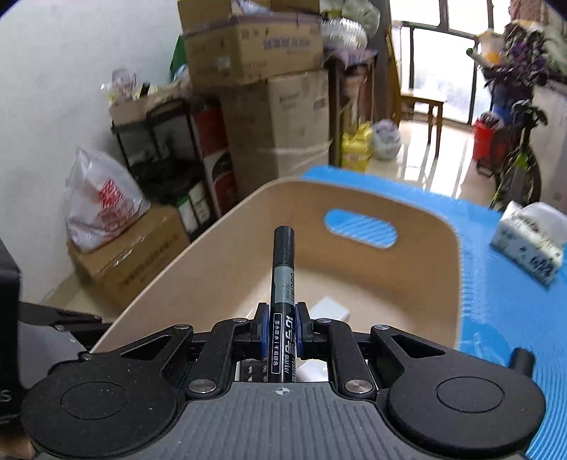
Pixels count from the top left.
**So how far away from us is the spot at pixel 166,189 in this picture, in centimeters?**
91.4 centimetres

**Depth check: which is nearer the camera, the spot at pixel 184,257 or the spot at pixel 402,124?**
the spot at pixel 184,257

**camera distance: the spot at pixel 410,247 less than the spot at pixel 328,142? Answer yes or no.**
yes

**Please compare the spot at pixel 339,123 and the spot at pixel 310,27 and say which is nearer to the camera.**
the spot at pixel 310,27

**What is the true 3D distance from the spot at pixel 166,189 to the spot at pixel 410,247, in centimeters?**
90.5 centimetres

